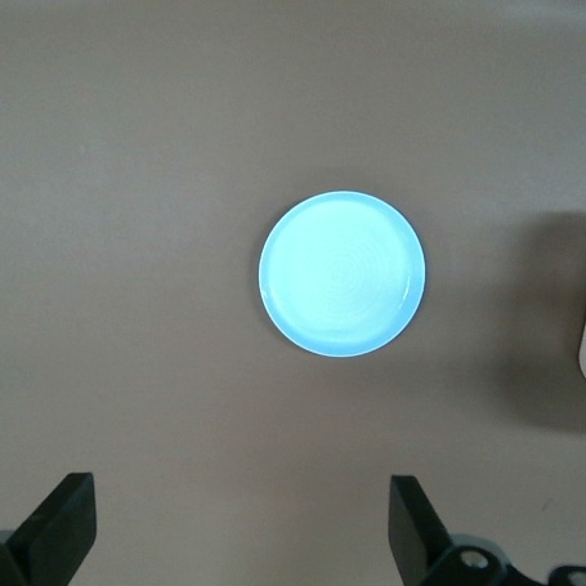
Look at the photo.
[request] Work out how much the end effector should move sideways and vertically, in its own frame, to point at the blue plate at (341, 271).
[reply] It's 8.8 centimetres to the right and 7.6 centimetres up.
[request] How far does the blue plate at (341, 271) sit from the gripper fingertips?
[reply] 43.1 centimetres from the fingertips.
